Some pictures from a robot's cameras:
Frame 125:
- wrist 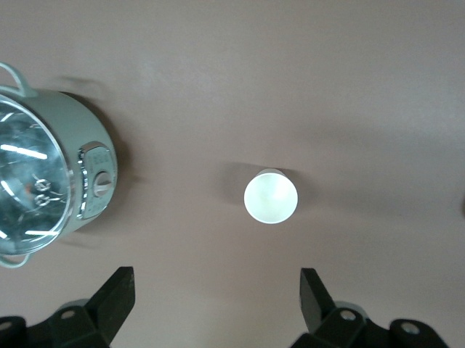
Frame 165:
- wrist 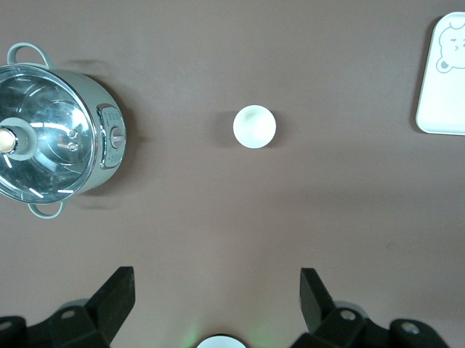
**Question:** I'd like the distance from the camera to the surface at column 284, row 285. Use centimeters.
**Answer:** 66.7

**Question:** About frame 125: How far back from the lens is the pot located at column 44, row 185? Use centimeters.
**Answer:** 46.3

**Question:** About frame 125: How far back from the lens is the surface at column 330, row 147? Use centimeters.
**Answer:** 46.1

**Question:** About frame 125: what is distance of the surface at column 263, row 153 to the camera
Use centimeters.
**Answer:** 47.7

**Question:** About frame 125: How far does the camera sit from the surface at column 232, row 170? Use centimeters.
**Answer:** 49.0

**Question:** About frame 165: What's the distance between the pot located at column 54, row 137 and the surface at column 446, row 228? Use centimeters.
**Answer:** 84.7

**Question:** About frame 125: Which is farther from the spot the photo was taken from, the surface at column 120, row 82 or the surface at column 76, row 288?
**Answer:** surface at column 76, row 288

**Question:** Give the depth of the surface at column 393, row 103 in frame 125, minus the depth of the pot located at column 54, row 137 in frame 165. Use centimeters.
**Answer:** -11.6

